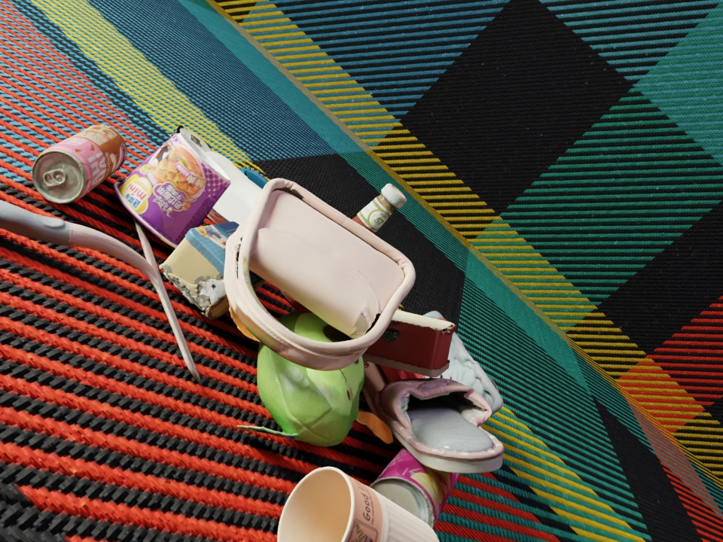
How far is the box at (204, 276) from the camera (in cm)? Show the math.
Edge pixels: (211, 224), (211, 319)
Real size ≈ 10.8 cm
Size in the image = 319 - 224 = 95 px
Focal length ≈ 690 px
Distance = focal length · real size / size in the image = 690 · 10.8 / 95 = 78.4 cm
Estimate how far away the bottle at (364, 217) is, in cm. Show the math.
Edge pixels: (399, 189), (289, 301)
Real size ≈ 20.9 cm
Size in the image = √((399 - 289)² + (301 - 189)²) = 157 px
Distance = focal length · real size / size in the image = 690 · 20.9 / 157 = 91.9 cm
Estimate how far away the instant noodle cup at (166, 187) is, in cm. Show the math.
Edge pixels: (138, 221), (211, 158)
Real size ≈ 11.1 cm
Size in the image = √((211 - 138)² + (221 - 158)²) = 96 px
Distance = focal length · real size / size in the image = 690 · 11.1 / 96 = 79.8 cm
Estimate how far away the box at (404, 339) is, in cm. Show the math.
Edge pixels: (368, 348), (448, 366)
Real size ≈ 10.2 cm
Size in the image = √((448 - 368)² + (366 - 348)²) = 82 px
Distance = focal length · real size / size in the image = 690 · 10.2 / 82 = 85.8 cm
